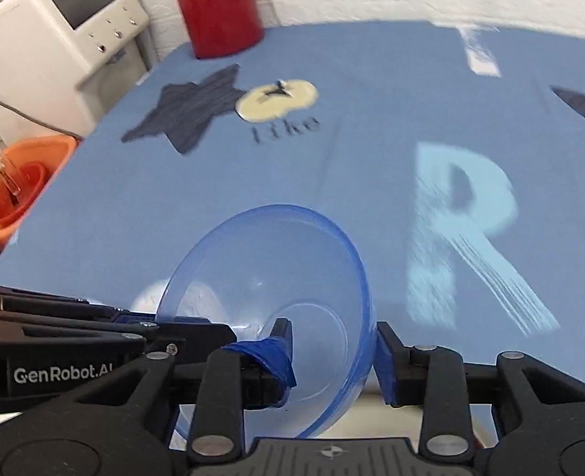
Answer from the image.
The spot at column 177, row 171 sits 18 inches from the camera.
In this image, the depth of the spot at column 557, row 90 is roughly 17 inches.
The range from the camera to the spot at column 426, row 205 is 14 inches.
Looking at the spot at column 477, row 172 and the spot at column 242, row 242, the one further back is the spot at column 477, row 172.
